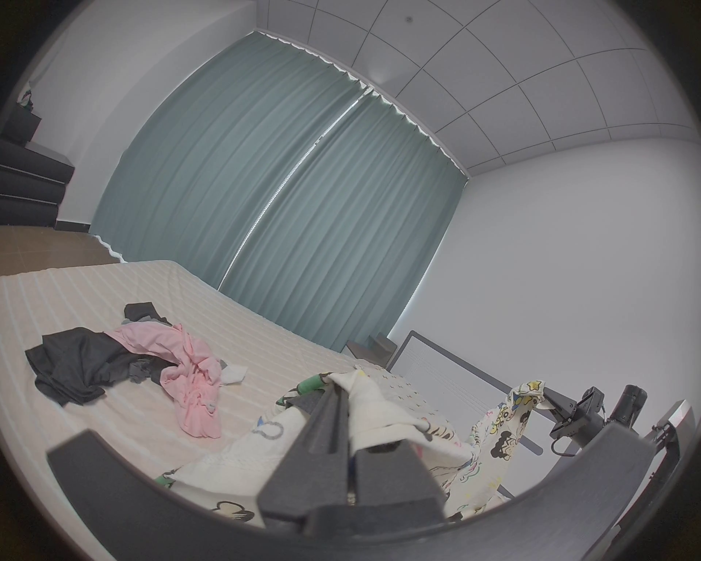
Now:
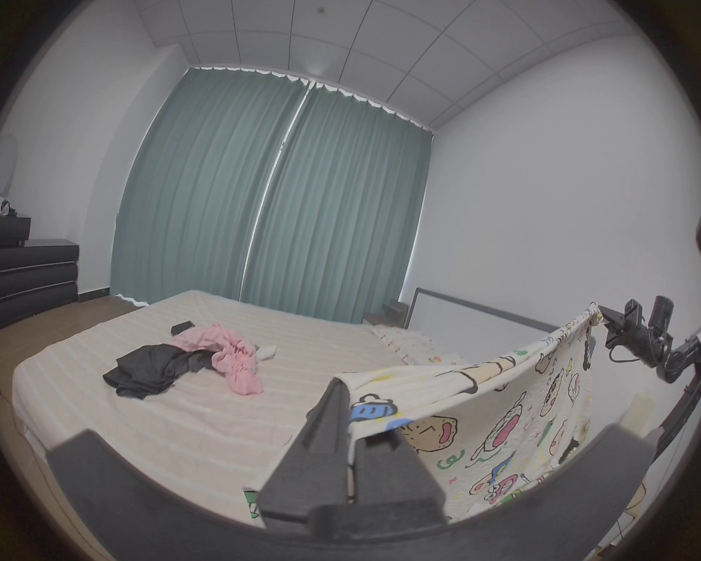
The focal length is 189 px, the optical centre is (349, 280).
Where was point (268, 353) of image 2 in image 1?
[236, 377]
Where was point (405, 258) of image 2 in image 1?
[406, 294]
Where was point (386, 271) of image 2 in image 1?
[384, 303]
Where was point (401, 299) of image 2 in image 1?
[390, 336]
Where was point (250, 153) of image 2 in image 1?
[283, 135]
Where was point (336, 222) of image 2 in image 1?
[349, 237]
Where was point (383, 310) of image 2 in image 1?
[368, 342]
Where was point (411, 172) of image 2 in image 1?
[437, 210]
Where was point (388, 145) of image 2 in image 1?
[423, 177]
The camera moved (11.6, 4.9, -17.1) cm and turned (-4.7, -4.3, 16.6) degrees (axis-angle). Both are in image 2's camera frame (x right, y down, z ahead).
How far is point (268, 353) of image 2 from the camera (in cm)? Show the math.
Match in image 1: (236, 377)
Lens distortion: too large to triangulate
Estimated depth ≈ 76.2 cm
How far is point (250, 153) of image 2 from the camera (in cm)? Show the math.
Match in image 1: (283, 135)
Lens distortion: too large to triangulate
Estimated depth ≈ 147.8 cm
